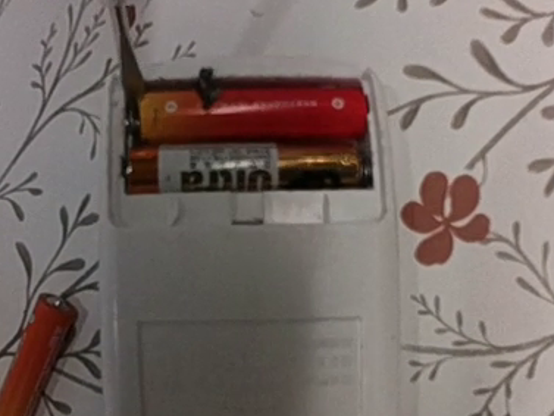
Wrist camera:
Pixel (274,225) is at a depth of 8.5 centimetres.
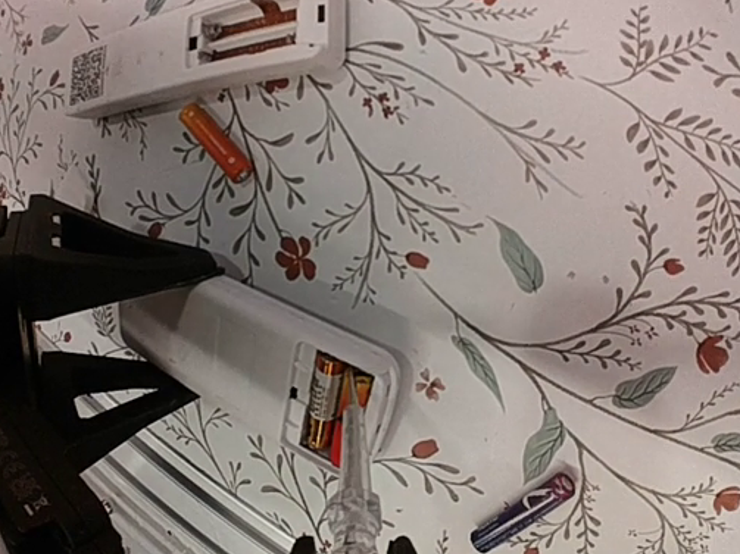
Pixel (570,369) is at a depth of 15.7 centimetres.
